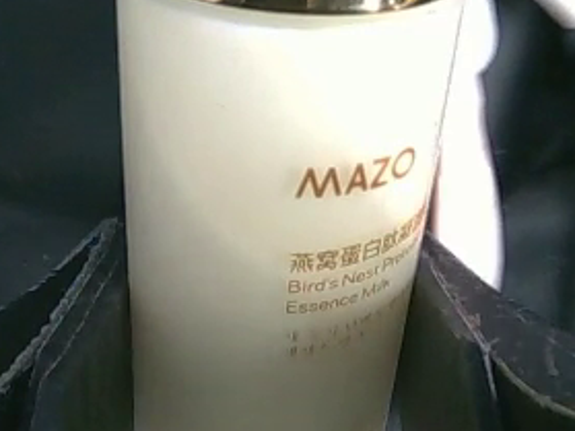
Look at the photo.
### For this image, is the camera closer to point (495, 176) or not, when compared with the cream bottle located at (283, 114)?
No

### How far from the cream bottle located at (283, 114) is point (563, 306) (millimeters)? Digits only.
87

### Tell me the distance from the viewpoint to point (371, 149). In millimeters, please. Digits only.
95

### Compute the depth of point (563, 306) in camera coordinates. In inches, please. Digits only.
6.0

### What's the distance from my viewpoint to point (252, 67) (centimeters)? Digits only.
8.7

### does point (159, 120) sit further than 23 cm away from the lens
No

